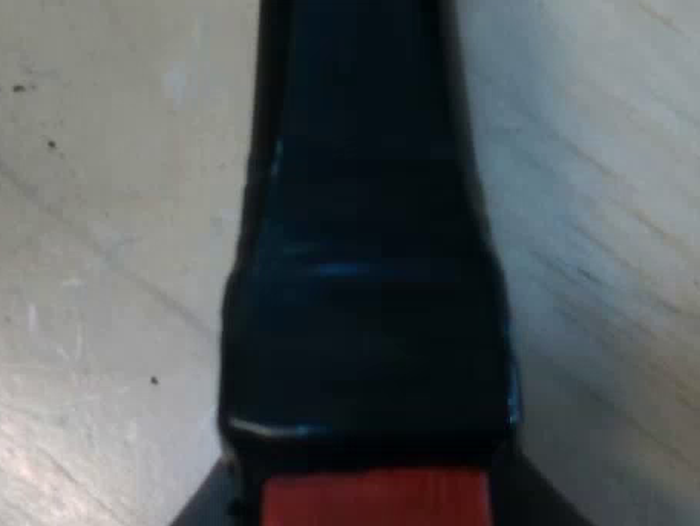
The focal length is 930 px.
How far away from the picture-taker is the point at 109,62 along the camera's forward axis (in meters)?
0.144

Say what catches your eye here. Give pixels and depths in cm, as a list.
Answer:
- handle (363, 197): 8.7 cm

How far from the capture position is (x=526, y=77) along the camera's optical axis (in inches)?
5.50

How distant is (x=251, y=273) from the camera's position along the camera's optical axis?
0.084 metres

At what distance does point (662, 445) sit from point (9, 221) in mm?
99

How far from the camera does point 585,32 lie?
0.460 ft

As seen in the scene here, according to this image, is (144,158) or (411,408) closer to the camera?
(411,408)

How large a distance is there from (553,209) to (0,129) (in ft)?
0.274

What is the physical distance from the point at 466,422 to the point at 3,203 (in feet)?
0.295

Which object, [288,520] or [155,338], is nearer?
[288,520]

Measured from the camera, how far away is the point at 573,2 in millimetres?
141

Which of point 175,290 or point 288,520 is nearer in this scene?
point 288,520

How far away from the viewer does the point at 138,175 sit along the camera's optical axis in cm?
14.0

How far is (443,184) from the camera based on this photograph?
8.9 centimetres

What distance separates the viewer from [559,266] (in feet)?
0.440

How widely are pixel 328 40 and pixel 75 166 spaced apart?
0.196 ft

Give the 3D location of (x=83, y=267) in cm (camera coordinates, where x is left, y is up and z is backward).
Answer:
(3.9, -0.1, -13.8)

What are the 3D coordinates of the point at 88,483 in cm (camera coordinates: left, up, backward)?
(3.7, -3.1, -13.1)
